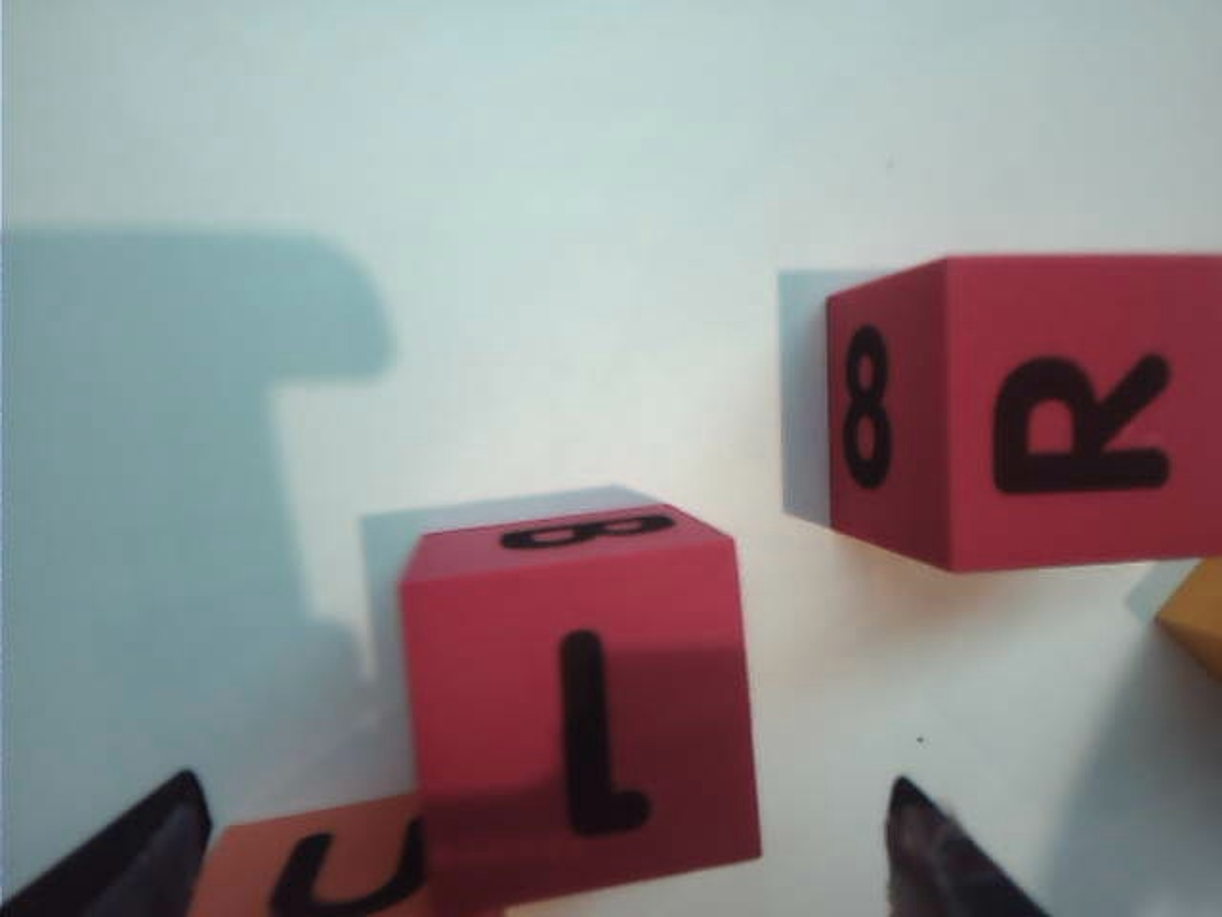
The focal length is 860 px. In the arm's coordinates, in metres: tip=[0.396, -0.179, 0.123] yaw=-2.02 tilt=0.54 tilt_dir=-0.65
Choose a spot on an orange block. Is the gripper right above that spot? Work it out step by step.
Orange block: at (1190, 616)
Spot straight below the gripper: (535, 721)
Offset right in the image ≈ 0.141 m
Offset up in the image ≈ 0.010 m
Image right, in the arm's axes = (cos(yaw), sin(yaw)) = (cos(-2.02), sin(-2.02)) = (-0.434, -0.901)
Image up, in the arm's axes = (-sin(yaw), cos(yaw)) = (0.901, -0.434)
Move = offset right × image right + offset up × image up = 0.141 × (-0.434, -0.901) + 0.010 × (0.901, -0.434) = (-0.052, -0.131) m
Target = tip + move = (0.396, -0.179) + (-0.052, -0.131) = (0.344, -0.310) m
Distance to move = √((-0.052)² + (-0.131)²) = 0.141 m
Lined up (within 0.02 m)? 0.141 ≥ 0.02, so no
